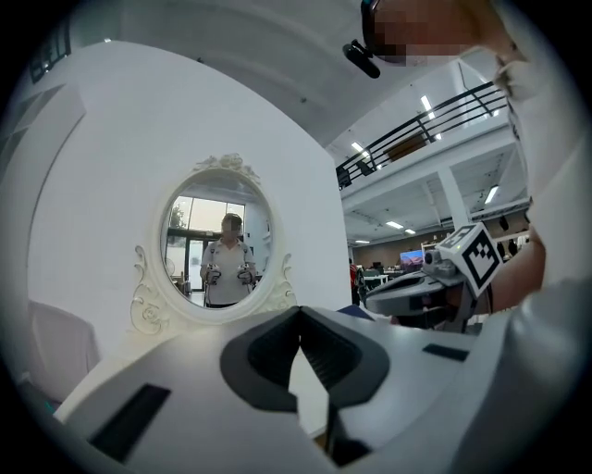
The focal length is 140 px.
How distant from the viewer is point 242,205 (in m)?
0.58

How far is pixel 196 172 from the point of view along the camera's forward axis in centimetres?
45.2

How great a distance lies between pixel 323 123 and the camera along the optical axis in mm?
3536

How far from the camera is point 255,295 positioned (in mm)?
518

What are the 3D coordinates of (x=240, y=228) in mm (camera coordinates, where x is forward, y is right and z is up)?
(564, -237, 36)

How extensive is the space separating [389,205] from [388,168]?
3.977ft

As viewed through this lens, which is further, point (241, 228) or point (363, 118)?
point (363, 118)

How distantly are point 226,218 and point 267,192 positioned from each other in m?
0.23

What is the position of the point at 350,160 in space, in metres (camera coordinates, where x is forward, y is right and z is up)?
(3.100, 1.330, 1.894)

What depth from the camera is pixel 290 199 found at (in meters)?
0.71

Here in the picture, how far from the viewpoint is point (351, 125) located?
11.318 feet

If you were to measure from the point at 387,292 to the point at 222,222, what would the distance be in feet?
1.89

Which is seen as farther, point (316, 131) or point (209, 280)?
point (316, 131)

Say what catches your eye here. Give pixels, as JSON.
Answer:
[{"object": "oval mirror", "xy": [221, 246]}]

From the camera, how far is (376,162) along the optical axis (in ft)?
8.72

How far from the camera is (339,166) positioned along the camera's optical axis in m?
3.34

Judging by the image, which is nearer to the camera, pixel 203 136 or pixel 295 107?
pixel 203 136

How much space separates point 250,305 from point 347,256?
700 mm
